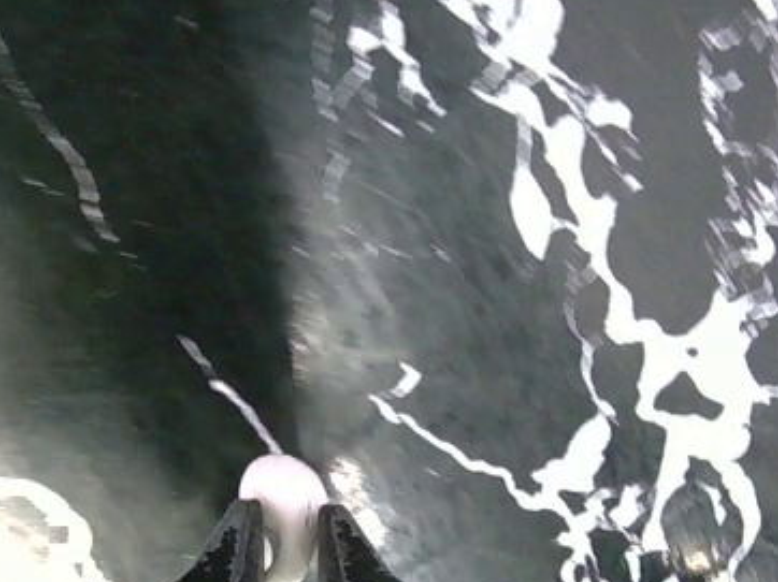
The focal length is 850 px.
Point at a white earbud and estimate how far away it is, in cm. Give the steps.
Position in the image: (284, 486)
Opposite edges: (274, 455), (302, 579)
Size in the image = sqrt((302 - 274)**2 + (579 - 455)**2) = 127 px
Actual size ~ 2.5 cm
Depth = focal length * actual size / size in the image = 850 * 2.5 / 127 = 16.7 cm
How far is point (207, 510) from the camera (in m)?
0.170
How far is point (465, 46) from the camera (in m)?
0.152
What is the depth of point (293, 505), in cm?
16.0
